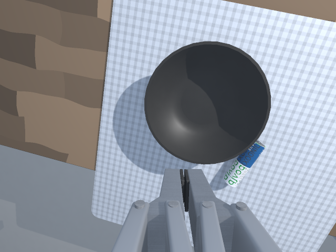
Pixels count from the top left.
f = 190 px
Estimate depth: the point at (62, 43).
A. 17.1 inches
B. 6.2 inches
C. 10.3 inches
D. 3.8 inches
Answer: C. 10.3 inches
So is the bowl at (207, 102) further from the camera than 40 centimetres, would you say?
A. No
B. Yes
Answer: A. No
